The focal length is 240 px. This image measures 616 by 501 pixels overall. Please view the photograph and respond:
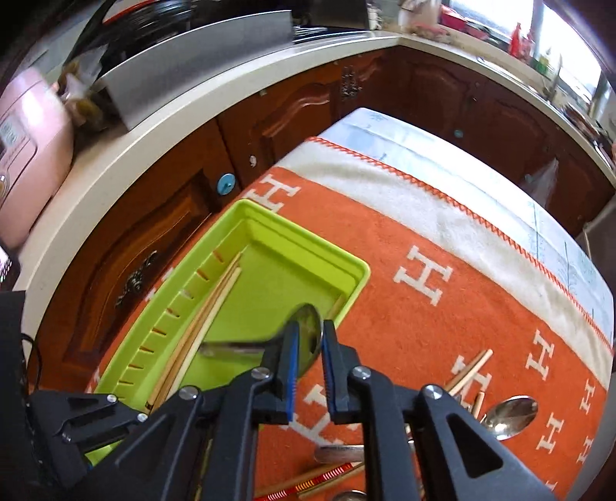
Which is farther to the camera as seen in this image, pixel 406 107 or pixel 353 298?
pixel 406 107

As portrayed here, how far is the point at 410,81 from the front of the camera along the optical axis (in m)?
0.642

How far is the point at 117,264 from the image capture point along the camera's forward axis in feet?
0.780

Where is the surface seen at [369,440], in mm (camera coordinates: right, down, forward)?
(17, 49, 51)

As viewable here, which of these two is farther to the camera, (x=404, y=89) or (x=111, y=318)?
(x=404, y=89)

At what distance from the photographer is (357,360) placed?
9.0 cm

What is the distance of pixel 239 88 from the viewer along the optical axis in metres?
0.237

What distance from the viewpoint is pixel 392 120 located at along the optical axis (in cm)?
31.9

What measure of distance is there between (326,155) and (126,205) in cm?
25.2

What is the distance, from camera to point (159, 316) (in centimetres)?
15.4

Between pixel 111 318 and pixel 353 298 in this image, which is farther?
pixel 111 318

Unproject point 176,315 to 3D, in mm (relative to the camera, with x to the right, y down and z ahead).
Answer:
(-110, 42, 171)

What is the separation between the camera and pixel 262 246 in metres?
0.210

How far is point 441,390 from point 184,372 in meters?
0.182

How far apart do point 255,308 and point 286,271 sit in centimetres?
4.1

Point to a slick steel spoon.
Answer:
[306,324]

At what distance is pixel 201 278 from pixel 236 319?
4.4cm

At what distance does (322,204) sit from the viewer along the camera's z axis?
231 mm
